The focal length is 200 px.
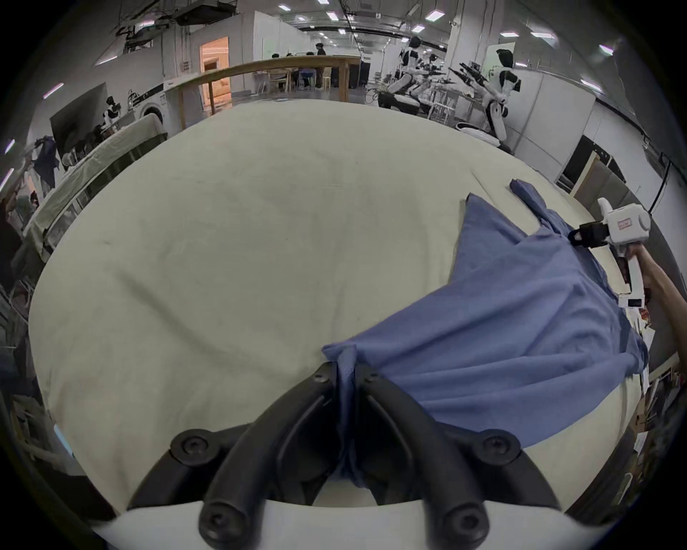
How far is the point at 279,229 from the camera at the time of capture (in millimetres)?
165

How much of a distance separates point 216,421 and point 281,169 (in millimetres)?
267

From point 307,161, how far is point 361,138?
16.0 centimetres

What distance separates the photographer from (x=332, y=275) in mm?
142

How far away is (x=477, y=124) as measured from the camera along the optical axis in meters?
2.620

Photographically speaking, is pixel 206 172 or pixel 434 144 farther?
pixel 434 144

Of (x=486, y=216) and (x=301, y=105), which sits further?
(x=301, y=105)

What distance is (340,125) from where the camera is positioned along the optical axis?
391 mm

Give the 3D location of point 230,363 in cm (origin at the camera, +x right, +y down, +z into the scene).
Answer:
(-6.6, 5.1, 10.0)

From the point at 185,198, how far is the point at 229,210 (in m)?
0.088

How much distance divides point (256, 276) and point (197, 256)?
0.206ft

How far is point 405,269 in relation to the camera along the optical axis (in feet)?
0.492

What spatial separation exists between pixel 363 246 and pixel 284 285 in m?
0.069

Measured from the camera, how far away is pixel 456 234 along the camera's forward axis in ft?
0.602

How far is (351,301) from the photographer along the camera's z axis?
0.430 feet

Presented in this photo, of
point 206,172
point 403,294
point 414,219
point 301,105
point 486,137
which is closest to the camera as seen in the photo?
point 403,294

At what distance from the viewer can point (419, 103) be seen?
8.196ft

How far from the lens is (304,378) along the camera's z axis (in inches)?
3.95

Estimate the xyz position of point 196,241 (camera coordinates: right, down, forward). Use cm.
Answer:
(-13.3, -3.1, 15.1)

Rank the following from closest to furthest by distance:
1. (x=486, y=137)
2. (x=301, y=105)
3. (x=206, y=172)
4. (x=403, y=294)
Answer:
(x=403, y=294)
(x=206, y=172)
(x=301, y=105)
(x=486, y=137)

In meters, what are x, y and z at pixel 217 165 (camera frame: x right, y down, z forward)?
(-0.196, -0.171, 0.247)

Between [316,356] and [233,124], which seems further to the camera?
[233,124]

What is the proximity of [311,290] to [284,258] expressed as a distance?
0.034 m
